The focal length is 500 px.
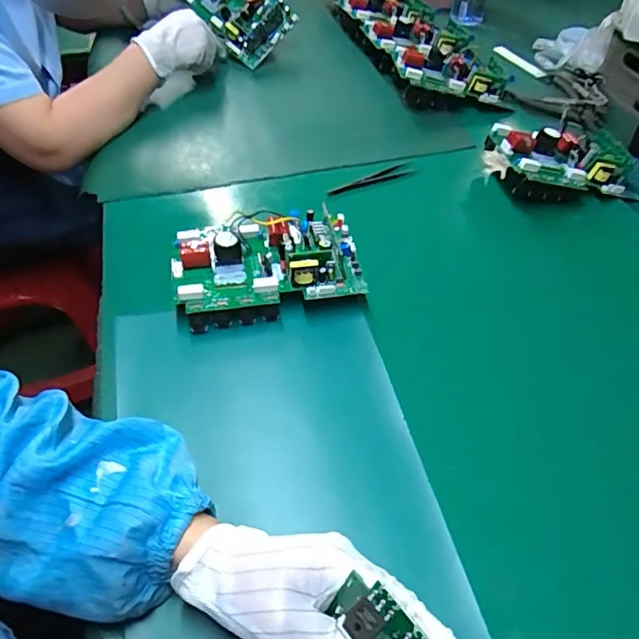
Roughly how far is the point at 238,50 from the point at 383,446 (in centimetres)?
70.1

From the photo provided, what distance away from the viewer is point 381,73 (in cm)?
80.4

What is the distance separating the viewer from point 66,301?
3.106 feet

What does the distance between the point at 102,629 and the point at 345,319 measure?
0.30 meters

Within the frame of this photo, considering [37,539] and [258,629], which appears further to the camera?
[37,539]

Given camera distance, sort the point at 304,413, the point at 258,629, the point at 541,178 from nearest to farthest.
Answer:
the point at 258,629
the point at 304,413
the point at 541,178

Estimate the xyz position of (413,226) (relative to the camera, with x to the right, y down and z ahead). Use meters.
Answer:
(0.125, -0.123, 0.665)

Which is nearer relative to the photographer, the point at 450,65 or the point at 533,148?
the point at 533,148

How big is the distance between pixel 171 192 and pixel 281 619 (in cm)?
49.6

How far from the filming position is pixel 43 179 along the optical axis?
29.53 inches

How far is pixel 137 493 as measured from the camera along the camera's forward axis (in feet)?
0.97

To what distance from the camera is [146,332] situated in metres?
0.46

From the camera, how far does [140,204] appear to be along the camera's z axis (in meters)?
0.59

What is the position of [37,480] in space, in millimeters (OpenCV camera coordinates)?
(-170, 97, 302)

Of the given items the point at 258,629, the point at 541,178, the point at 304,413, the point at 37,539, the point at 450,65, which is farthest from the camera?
the point at 450,65

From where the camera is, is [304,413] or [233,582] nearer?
[233,582]

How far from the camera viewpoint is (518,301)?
0.66 metres

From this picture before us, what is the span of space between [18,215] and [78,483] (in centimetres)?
55.6

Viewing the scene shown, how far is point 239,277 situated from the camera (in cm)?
46.5

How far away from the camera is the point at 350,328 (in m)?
0.47

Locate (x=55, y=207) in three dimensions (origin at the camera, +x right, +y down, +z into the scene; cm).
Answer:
(-38.9, -16.5, 73.4)

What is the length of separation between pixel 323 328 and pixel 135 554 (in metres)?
0.25

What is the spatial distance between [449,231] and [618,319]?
230 millimetres
